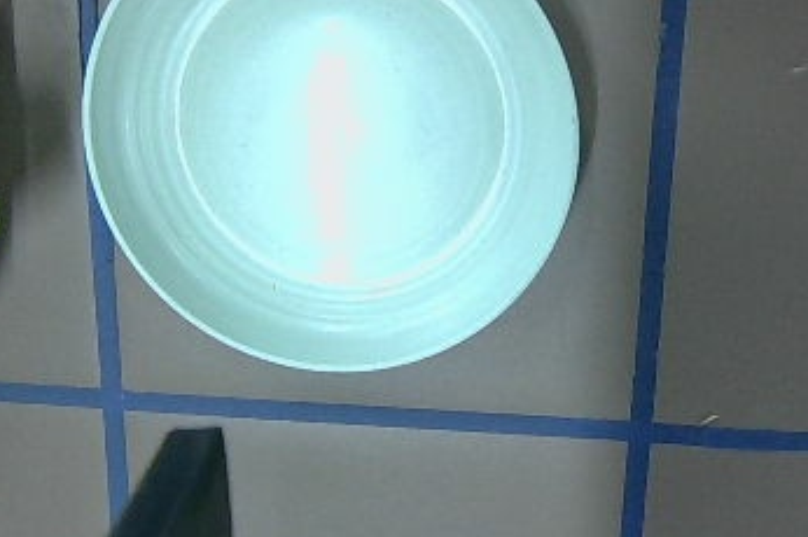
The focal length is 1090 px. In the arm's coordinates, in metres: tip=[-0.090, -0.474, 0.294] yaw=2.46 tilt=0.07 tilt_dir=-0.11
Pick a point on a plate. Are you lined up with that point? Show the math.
Plate: pixel (330, 101)
Spot straight below the gripper: (564, 110)
Gap right in the image ≈ -0.095 m
Gap up in the image ≈ 0.001 m
Image right, in the arm's axes = (cos(yaw), sin(yaw)) = (cos(2.46), sin(2.46)) = (-0.777, 0.630)
Image up, in the arm's axes = (-sin(yaw), cos(yaw)) = (-0.630, -0.777)
Move = gap right × image right + gap up × image up = -0.095 × (-0.777, 0.630) + 0.001 × (-0.630, -0.777) = (0.073, -0.061) m
Target = tip + move = (-0.090, -0.474) + (0.073, -0.061) = (-0.017, -0.535) m
Distance to move = √(0.073² + (-0.061)²) = 0.095 m
Lined up (within 0.02 m)? 0.095 ≥ 0.02, so no
